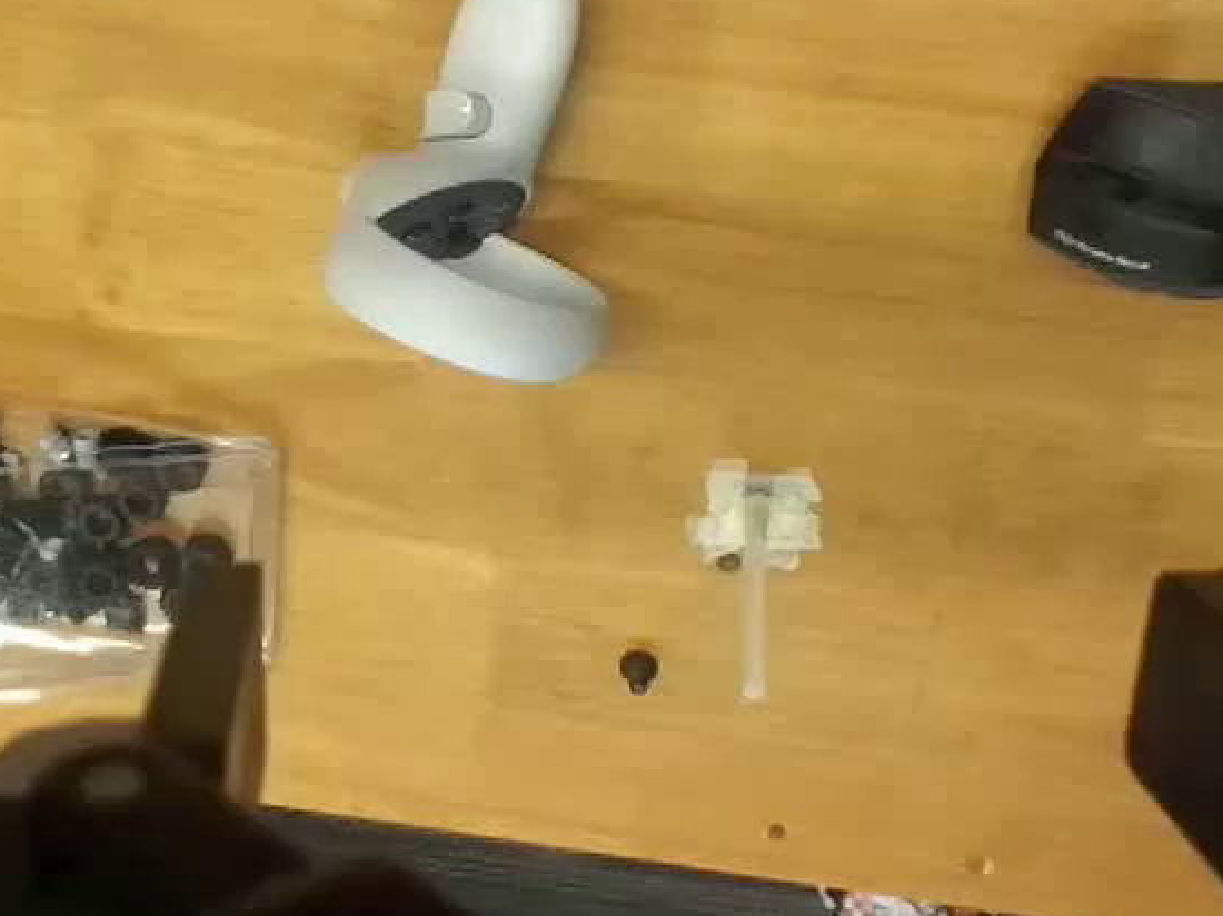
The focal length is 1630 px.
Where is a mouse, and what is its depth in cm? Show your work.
Pixel: (1204, 181)
Opposite edges: (1202, 297), (1208, 83)
Size in pixels = sqrt((1208 - 1202)^2 + (297 - 83)^2) = 214 px
Physical size: about 6.5 cm
Distance from the camera = focal length * physical size / size in pixels = 1630 * 6.5 / 214 = 49.5 cm
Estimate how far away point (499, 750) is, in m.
0.682
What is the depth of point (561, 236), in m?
0.573
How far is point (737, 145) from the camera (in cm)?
54.8
